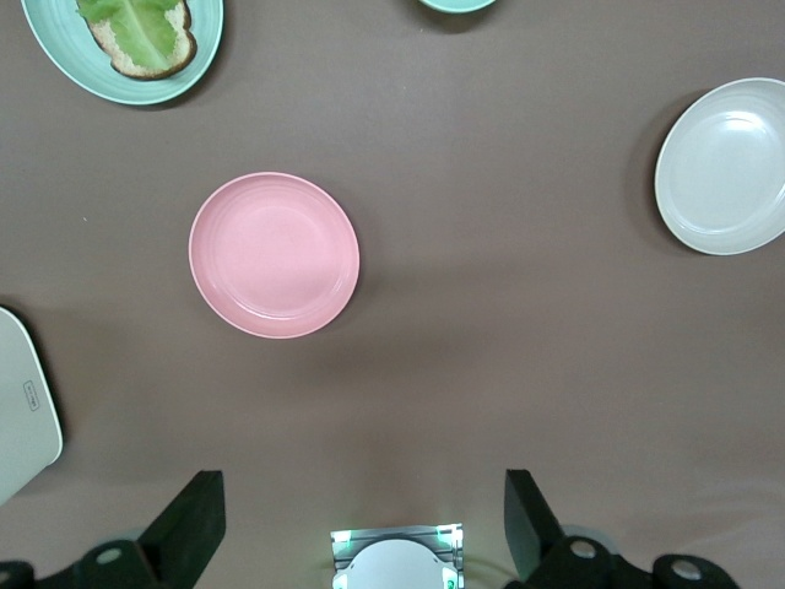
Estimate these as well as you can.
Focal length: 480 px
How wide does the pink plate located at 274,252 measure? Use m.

0.197 meters

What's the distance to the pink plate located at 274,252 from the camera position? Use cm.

57.4 centimeters

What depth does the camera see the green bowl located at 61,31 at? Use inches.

19.3 inches

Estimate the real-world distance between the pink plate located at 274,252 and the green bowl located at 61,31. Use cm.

30.9 centimeters

